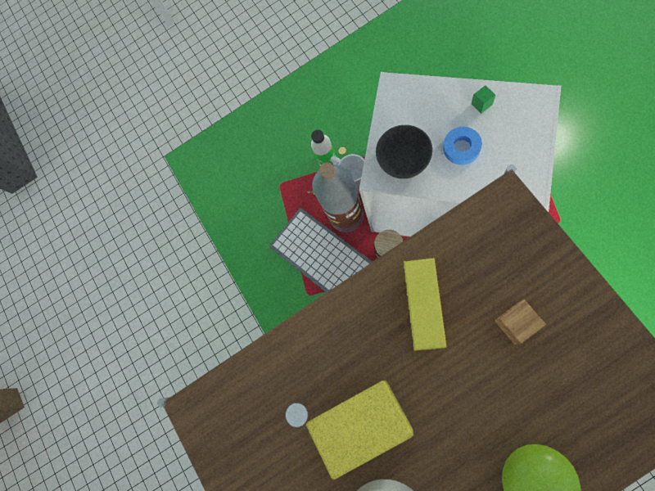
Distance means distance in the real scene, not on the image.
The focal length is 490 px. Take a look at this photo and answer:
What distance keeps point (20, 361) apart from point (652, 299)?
2.380 m

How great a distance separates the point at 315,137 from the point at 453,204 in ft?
1.238

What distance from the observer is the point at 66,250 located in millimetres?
2263

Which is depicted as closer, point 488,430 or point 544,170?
point 488,430

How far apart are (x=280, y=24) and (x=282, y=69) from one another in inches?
9.52

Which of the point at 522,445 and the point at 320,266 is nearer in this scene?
the point at 522,445

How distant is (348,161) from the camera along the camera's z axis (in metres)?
1.225

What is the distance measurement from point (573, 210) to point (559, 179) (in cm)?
8.3

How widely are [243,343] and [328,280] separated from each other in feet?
3.104

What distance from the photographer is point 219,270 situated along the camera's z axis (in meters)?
2.119

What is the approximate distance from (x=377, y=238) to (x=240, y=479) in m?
0.684

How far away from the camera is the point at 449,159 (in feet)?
2.999

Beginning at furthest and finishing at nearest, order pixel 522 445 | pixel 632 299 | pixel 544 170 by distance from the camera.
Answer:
1. pixel 632 299
2. pixel 544 170
3. pixel 522 445

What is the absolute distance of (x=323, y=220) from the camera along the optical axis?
1262mm

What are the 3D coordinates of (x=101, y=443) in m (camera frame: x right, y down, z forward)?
(-0.932, 0.820, 2.026)

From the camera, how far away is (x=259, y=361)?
20.83 inches

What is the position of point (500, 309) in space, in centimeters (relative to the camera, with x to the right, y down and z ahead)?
(17.7, 6.6, 50.1)

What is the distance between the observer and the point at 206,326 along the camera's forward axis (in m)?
2.070

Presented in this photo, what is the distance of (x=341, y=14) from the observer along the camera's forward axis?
7.607 feet

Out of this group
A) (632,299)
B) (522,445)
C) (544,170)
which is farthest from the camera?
(632,299)

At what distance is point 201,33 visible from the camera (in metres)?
2.423

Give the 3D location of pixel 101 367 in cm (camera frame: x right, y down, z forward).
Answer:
(-96.7, 52.5, 210.3)
